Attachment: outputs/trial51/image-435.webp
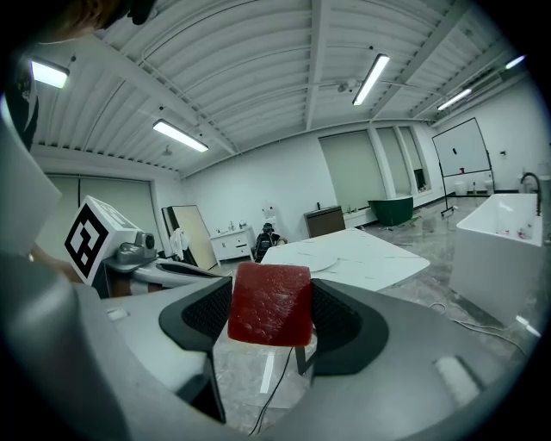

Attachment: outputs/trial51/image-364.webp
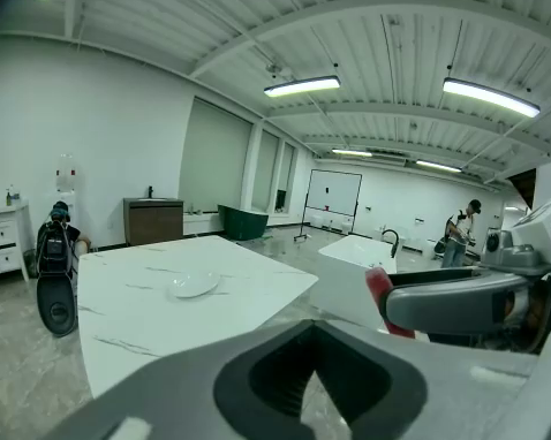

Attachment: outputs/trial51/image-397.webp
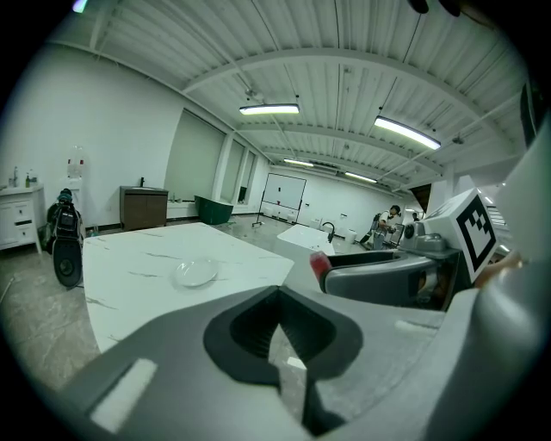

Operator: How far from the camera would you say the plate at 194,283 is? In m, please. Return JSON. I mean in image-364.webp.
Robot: {"value_m": 0.51}
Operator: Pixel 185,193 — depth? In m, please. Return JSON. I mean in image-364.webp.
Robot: {"value_m": 3.19}
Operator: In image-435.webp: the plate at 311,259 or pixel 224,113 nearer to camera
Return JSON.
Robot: {"value": "plate at 311,259"}
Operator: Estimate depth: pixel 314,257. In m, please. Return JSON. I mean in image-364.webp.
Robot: {"value_m": 3.11}
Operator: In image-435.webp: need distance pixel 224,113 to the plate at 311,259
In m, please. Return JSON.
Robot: {"value_m": 2.62}
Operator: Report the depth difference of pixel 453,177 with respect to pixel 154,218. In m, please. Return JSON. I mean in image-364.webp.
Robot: {"value_m": 0.91}
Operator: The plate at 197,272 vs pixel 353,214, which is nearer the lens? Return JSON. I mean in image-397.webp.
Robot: {"value": "plate at 197,272"}
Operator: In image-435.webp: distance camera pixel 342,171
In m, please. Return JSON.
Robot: {"value_m": 3.10}
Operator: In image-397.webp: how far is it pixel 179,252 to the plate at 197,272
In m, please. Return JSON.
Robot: {"value_m": 0.15}
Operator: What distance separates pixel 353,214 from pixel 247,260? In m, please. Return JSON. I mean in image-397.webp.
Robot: {"value_m": 5.25}
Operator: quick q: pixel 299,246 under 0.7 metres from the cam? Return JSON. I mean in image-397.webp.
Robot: {"value": false}
